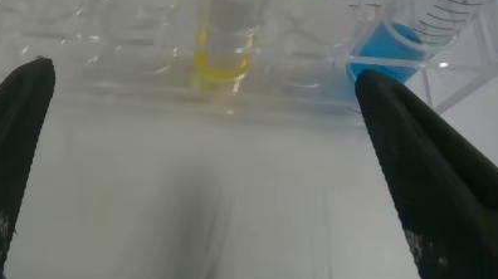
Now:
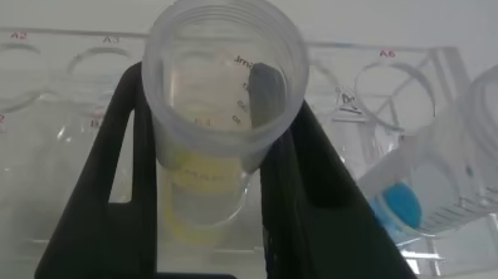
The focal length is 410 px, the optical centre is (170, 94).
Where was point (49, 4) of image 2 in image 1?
out of view
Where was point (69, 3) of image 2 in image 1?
out of view
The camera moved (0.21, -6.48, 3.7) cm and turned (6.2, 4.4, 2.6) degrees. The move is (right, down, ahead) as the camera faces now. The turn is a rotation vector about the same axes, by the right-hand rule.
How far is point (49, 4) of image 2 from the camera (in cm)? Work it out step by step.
In image 1: out of view, so can't triangulate
Estimated depth ≈ 26.0 cm
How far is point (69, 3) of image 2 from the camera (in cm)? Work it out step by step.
In image 1: out of view, so can't triangulate
Estimated depth ≈ 26.1 cm
